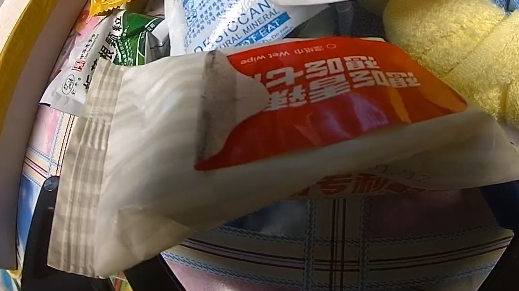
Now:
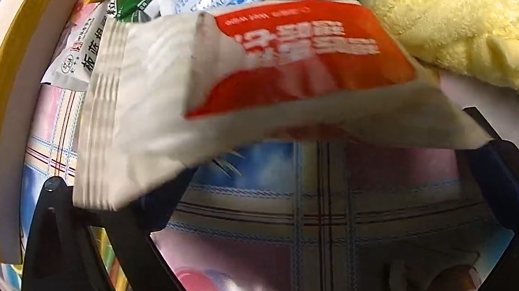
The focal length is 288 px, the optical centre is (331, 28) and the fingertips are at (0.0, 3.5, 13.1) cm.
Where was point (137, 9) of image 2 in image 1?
[144, 30]
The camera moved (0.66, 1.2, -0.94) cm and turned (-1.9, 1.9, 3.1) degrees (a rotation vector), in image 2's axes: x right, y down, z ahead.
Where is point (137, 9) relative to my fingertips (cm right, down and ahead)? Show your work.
Same point in image 1: (144, 30)
Lens distortion: too large to triangulate
Estimated depth ≈ 12.4 cm
Right of the camera ≈ -10.0 cm
Down from the camera ≈ -1.0 cm
Offset = (right, down, depth) - fingertips = (-10.0, -1.0, 12.4) - (0.0, 3.5, 13.1) = (-10.0, -4.5, -0.7) cm
Between the fingers? no
